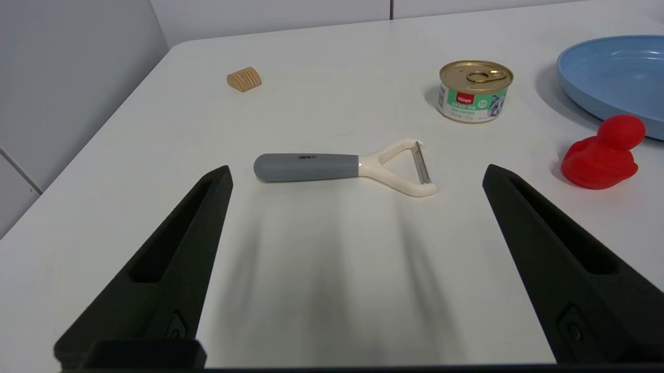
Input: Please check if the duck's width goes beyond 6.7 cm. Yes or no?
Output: no
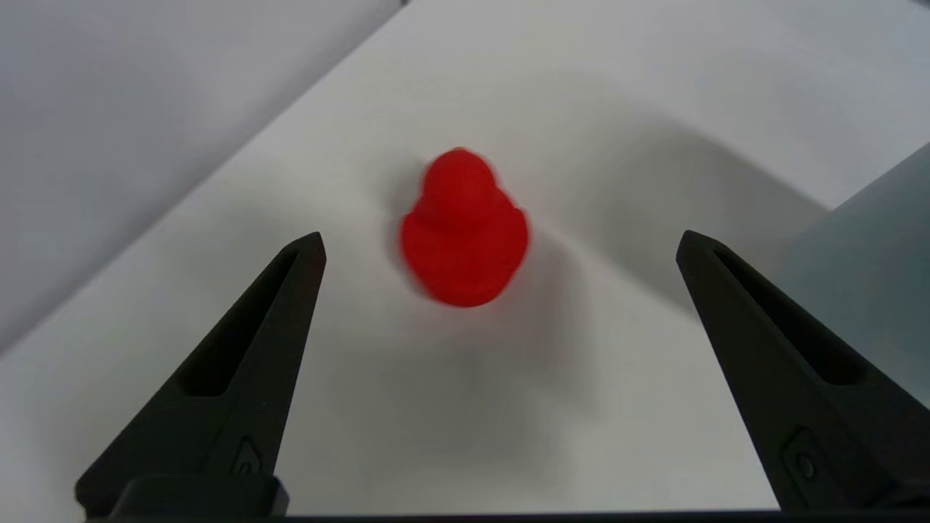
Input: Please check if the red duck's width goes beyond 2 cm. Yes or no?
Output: yes
